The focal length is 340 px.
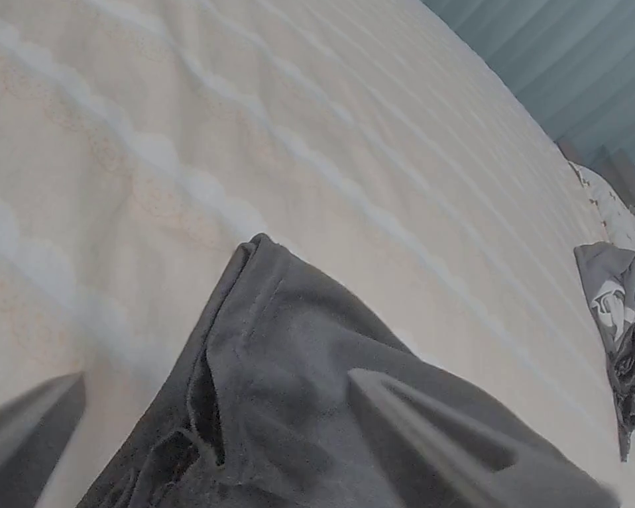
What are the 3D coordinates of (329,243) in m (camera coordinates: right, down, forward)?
(0.007, -0.006, 0.197)

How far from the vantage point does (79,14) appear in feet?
0.464

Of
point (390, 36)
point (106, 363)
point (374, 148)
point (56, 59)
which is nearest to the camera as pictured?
point (106, 363)

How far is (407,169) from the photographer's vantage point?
0.970ft

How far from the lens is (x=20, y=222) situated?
9.4cm

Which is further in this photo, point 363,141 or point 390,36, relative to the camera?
point 390,36

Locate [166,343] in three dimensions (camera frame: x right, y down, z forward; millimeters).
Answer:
(-54, 35, 118)

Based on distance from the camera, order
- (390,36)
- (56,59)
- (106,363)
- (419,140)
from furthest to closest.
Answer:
1. (390,36)
2. (419,140)
3. (56,59)
4. (106,363)

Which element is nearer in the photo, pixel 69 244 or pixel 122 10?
pixel 69 244

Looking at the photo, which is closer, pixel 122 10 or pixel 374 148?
pixel 122 10

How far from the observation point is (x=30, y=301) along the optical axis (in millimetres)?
90

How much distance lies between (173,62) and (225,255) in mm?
125

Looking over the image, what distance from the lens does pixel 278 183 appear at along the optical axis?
189 mm

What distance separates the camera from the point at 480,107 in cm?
62.5

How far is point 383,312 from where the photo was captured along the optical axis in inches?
8.04

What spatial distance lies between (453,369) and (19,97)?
0.965 ft

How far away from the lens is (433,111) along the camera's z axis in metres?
0.418

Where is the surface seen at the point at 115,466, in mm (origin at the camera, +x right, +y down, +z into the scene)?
(-59, 72, 90)

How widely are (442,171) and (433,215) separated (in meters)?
0.079

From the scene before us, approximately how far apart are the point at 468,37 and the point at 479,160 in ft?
4.175

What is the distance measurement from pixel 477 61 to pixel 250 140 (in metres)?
1.085

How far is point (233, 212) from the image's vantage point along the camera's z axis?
0.161 meters

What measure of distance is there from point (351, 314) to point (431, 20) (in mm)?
995
